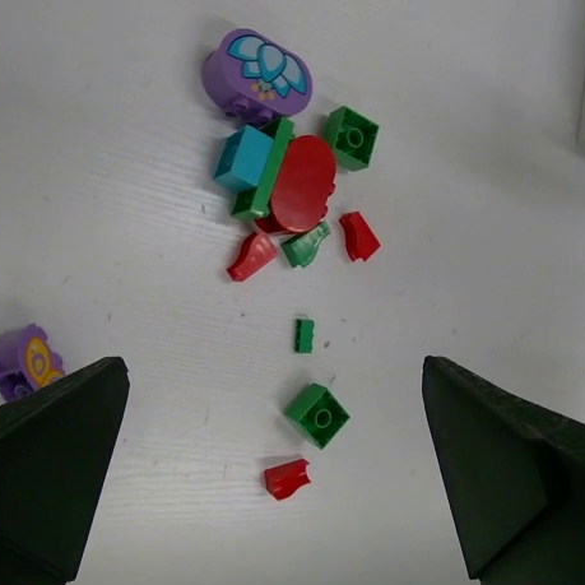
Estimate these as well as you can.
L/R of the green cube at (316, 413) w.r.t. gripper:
Right.
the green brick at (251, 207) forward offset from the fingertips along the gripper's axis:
15.8 centimetres.
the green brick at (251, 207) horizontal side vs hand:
Left.
